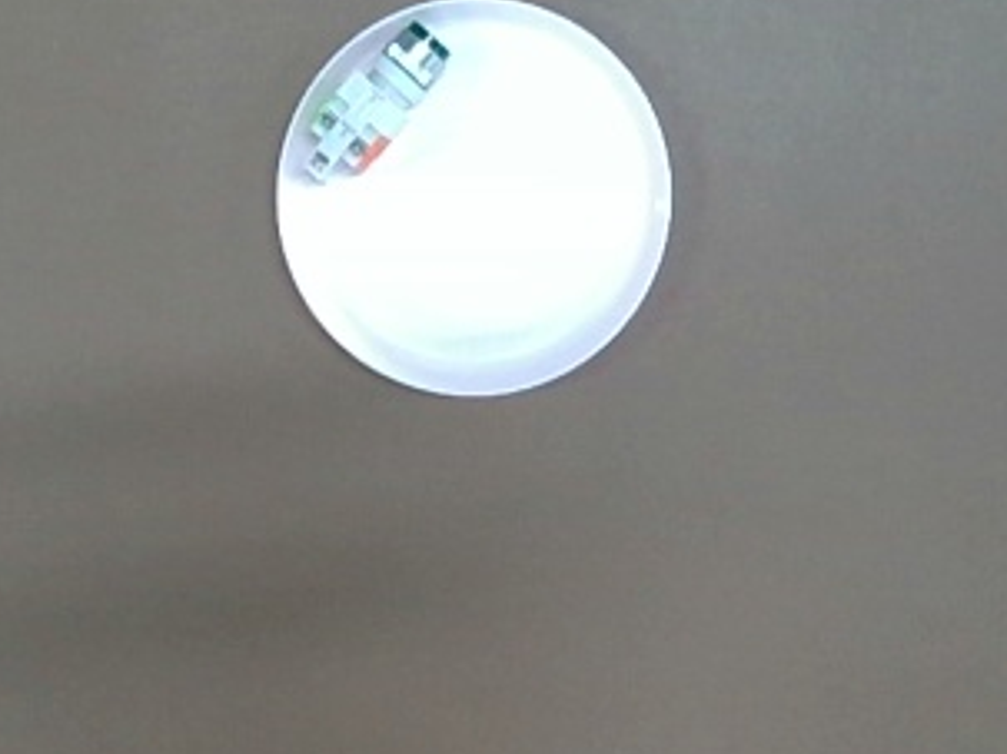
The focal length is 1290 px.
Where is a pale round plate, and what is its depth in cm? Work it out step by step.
Location: (473, 264)
Opposite edges: (277, 195), (669, 195)
Span in pixels = 669 - 277 = 392 px
Physical span ~ 18.4 cm
Distance from the camera = focal length * physical span / span in pixels = 1290 * 18.4 / 392 = 60.6 cm
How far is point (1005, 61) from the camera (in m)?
0.590
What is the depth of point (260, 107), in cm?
61.3
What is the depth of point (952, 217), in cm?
60.5
